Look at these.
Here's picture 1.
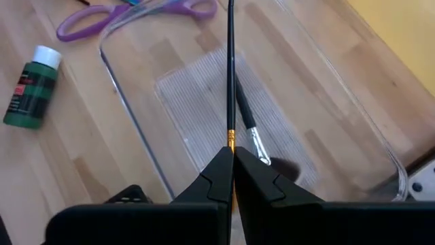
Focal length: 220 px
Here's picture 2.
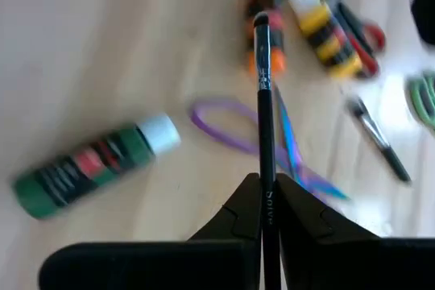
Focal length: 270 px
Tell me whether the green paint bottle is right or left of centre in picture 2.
left

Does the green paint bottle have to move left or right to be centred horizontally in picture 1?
right

